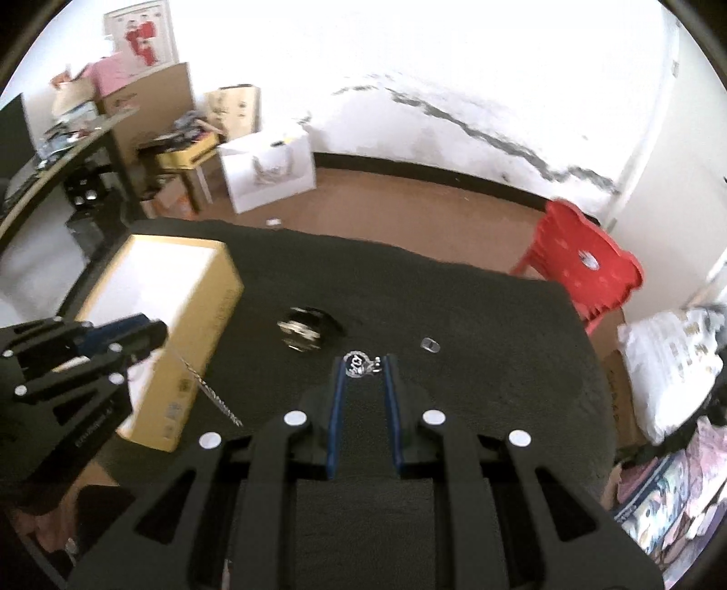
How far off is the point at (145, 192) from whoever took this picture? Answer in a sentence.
It's roughly 1113 mm from the lens.
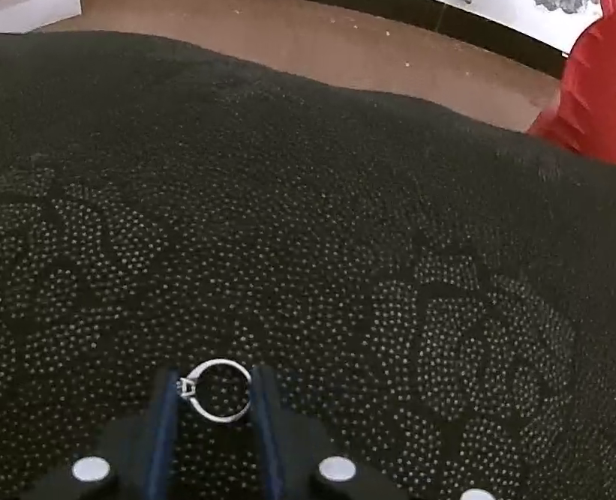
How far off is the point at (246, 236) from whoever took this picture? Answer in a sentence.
It's roughly 156 mm from the lens.
